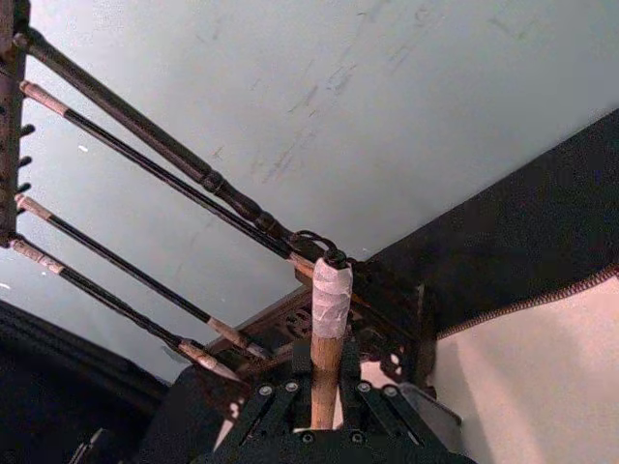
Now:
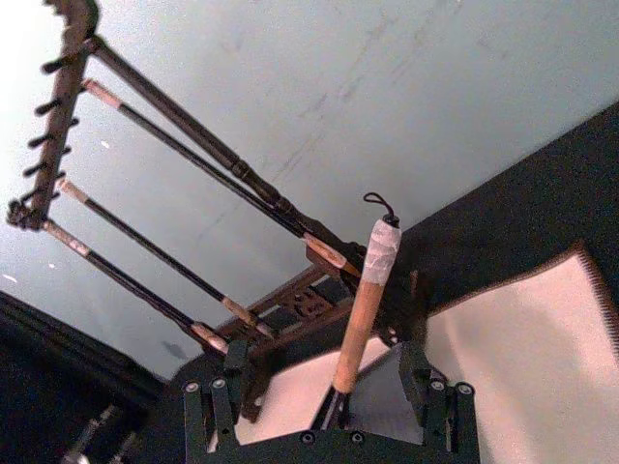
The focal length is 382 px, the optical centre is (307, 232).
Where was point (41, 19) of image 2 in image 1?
out of view
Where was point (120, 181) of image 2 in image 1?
[102, 186]
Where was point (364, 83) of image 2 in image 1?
[359, 72]
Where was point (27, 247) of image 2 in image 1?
[16, 255]
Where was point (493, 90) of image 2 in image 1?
[508, 75]
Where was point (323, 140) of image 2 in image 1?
[316, 137]
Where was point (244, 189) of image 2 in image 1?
[218, 205]
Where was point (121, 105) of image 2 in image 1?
[66, 112]
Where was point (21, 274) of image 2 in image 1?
[13, 281]
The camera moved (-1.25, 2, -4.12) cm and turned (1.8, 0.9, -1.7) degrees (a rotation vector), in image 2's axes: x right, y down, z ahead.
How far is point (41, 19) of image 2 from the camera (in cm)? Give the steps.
Same point in image 1: out of view, so can't triangulate
Depth by eye ≈ 42.5 cm
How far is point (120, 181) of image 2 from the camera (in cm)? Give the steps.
Same point in image 1: (102, 186)
Lens distortion: small
Without the rotation = (102, 186) rotated by (-1.8, -0.9, 1.7) degrees = (96, 192)
Disparity in x = 96 − 120 = -24 px
Pixels from centre = 96 − 307 = -211 px
Depth = (focal length × move right − pixels from centre × move ahead) / disparity = (382 × (-1.25) − (-211) × (-4.12)) / (-24) = (-477.5 − 869.32) / (-24) = -1346.82 / (-24) = 56.1 cm
